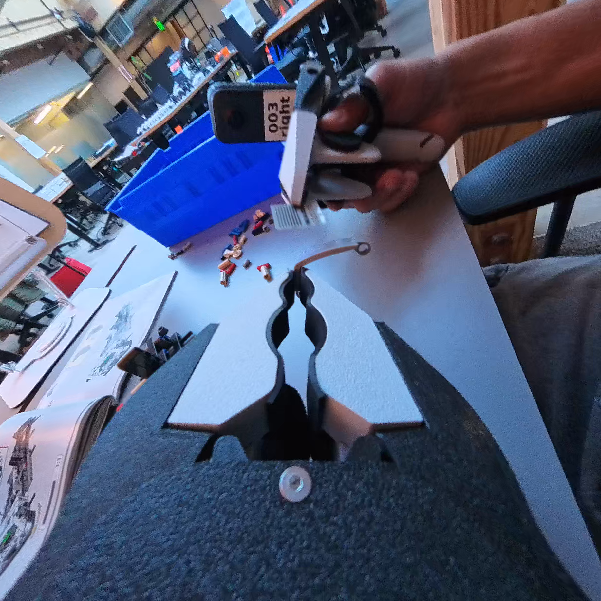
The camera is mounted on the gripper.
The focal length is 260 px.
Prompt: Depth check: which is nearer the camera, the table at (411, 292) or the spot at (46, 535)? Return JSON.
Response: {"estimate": "table at (411, 292)"}

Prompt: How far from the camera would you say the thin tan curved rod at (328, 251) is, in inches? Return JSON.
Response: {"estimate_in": 5.4}

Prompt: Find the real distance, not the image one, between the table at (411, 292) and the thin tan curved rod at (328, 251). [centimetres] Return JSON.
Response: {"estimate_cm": 8.2}

